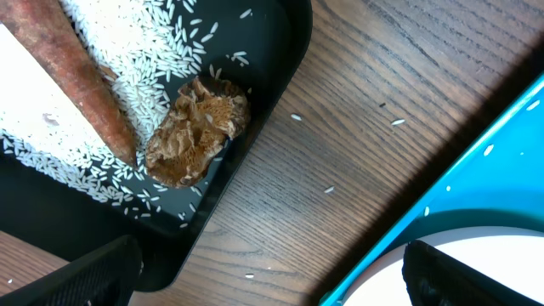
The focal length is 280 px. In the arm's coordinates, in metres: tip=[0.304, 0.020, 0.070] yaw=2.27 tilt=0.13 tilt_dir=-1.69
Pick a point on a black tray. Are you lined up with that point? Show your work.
Black tray: at (52, 216)
Where the gripper would land: (282, 164)
Gap right in the picture ~ -0.144 m
Gap up in the picture ~ -0.033 m
Picture right, in the arm's axes = (cos(yaw), sin(yaw)) = (cos(2.27), sin(2.27)) = (-0.644, 0.765)
Picture up, in the arm's axes = (-sin(yaw), cos(yaw)) = (-0.765, -0.644)
Move = gap right * picture right + gap up * picture up = -0.144 * (-0.644, 0.765) + (-0.033) * (-0.765, -0.644) = (0.118, -0.089) m
New position = tip + move = (0.304, 0.020) + (0.118, -0.089) = (0.422, -0.069) m
Length of the move = sqrt(0.118**2 + (-0.089)**2) = 0.148 m
Lined up (within 0.02 m)? 0.148 >= 0.02, so no
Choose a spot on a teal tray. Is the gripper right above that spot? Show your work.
Teal tray: at (486, 192)
Where the gripper would land: (282, 164)
Gap right in the picture ~ 0.119 m
Gap up in the picture ~ -0.011 m
Picture right, in the arm's axes = (cos(yaw), sin(yaw)) = (cos(2.27), sin(2.27)) = (-0.644, 0.765)
Picture up, in the arm's axes = (-sin(yaw), cos(yaw)) = (-0.765, -0.644)
Move = gap right * picture right + gap up * picture up = 0.119 * (-0.644, 0.765) + (-0.011) * (-0.765, -0.644) = (-0.068, 0.098) m
New position = tip + move = (0.304, 0.020) + (-0.068, 0.098) = (0.236, 0.118) m
Length of the move = sqrt((-0.068)**2 + 0.098**2) = 0.119 m
Lined up (within 0.02 m)? 0.119 >= 0.02, so no
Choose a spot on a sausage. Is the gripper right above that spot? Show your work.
Sausage: at (35, 19)
Where the gripper would land: (282, 164)
Gap right in the picture ~ -0.115 m
Gap up in the picture ~ 0.078 m
Picture right, in the arm's axes = (cos(yaw), sin(yaw)) = (cos(2.27), sin(2.27)) = (-0.644, 0.765)
Picture up, in the arm's axes = (-sin(yaw), cos(yaw)) = (-0.765, -0.644)
Move = gap right * picture right + gap up * picture up = -0.115 * (-0.644, 0.765) + 0.078 * (-0.765, -0.644) = (0.014, -0.138) m
New position = tip + move = (0.304, 0.020) + (0.014, -0.138) = (0.318, -0.118) m
Length of the move = sqrt(0.014**2 + (-0.138)**2) = 0.139 m
Lined up (within 0.02 m)? 0.139 >= 0.02, so no
